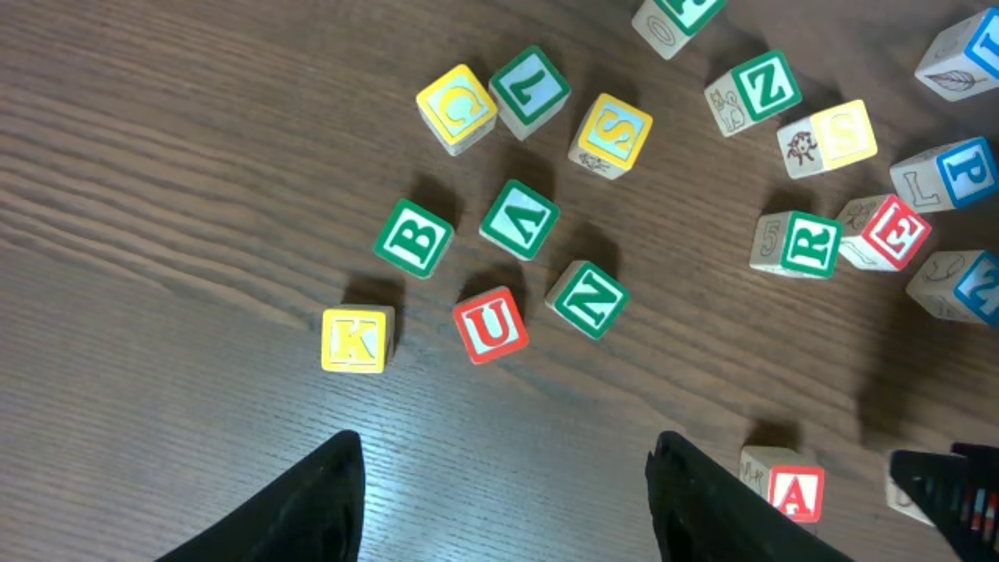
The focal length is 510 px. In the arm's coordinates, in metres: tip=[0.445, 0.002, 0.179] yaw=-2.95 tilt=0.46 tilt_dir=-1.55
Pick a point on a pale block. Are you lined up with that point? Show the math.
Pale block: at (959, 64)
Spot straight below the gripper: (473, 348)
Offset right in the picture ≈ 0.255 m
Offset up in the picture ≈ 0.152 m
Picture right, in the arm's axes = (cos(yaw), sin(yaw)) = (cos(-2.95), sin(-2.95)) = (-0.982, -0.190)
Picture up, in the arm's axes = (-sin(yaw), cos(yaw)) = (0.190, -0.982)
Move = offset right · picture right + offset up · picture up = 0.255 · (-0.982, -0.190) + 0.152 · (0.190, -0.982) = (-0.222, -0.198) m
Goal = tip + move = (0.445, 0.002) + (-0.222, -0.198) = (0.223, -0.196) m
Length of the move = √((-0.222)² + (-0.198)²) = 0.297 m
Lined up (within 0.02 m)? 0.297 ≥ 0.02, so no
